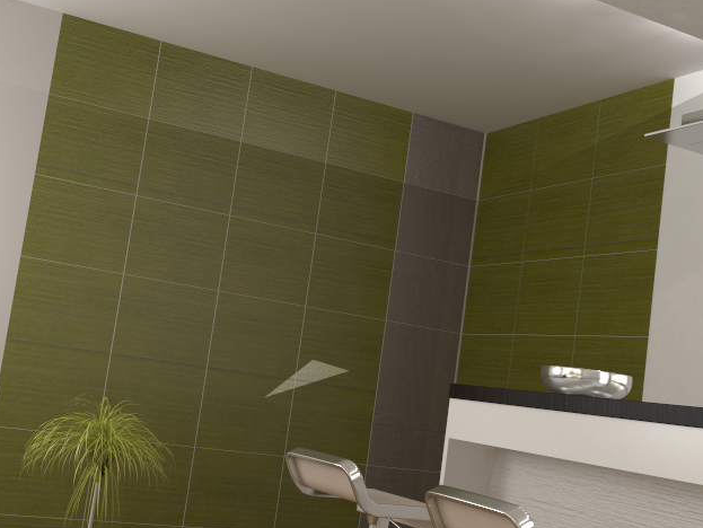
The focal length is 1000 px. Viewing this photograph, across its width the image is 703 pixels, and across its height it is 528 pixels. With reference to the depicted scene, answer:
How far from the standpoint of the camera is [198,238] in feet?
17.5

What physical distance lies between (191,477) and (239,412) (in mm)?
429

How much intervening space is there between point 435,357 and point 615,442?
3144 millimetres

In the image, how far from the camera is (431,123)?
6.05 meters

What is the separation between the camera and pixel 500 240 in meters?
5.89

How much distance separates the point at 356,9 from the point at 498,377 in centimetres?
227

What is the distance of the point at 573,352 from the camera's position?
5.13 metres

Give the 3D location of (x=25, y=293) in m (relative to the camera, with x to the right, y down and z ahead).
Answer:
(-1.61, 0.15, 4.91)

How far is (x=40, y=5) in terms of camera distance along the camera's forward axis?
5.00 meters

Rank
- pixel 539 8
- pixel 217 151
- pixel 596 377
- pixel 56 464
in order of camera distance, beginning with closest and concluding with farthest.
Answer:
pixel 596 377 → pixel 539 8 → pixel 56 464 → pixel 217 151

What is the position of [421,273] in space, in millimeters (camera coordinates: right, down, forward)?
(416, 58, 5962)

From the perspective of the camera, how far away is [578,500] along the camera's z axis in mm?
3231

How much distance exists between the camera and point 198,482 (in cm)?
526

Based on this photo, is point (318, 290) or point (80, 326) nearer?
point (80, 326)

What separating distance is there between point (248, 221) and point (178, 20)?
1.14 m

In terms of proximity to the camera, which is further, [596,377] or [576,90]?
[576,90]

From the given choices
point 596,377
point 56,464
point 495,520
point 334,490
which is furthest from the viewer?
point 56,464

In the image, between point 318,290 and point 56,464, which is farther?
point 318,290

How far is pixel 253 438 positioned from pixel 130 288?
1057mm

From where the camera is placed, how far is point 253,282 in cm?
547

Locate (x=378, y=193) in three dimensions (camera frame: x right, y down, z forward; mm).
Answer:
(158, -412, 5858)

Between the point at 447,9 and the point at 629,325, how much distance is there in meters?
1.73

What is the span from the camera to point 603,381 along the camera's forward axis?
3347 millimetres
